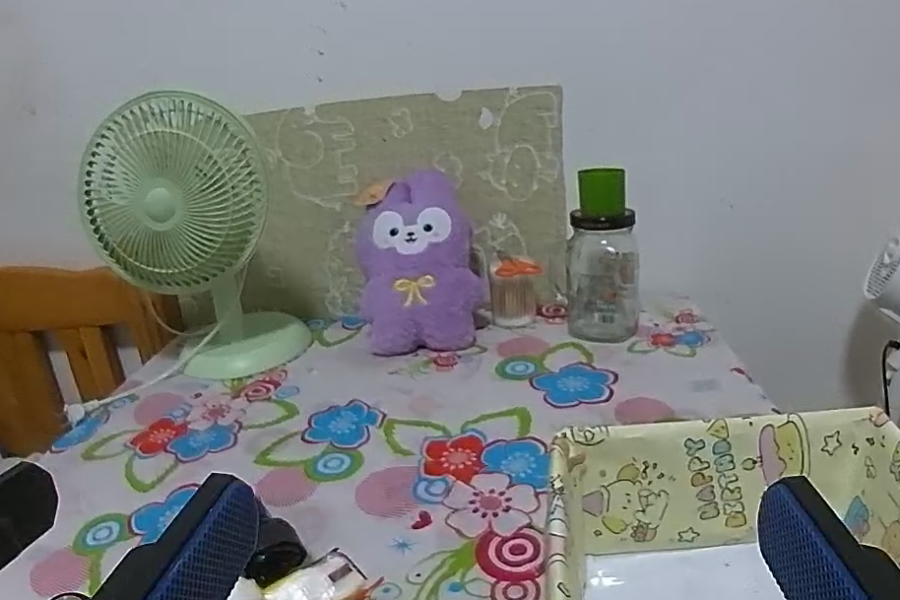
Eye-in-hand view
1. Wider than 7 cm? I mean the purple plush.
Yes.
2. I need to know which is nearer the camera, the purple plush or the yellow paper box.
yellow paper box
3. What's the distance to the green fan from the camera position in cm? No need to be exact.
52
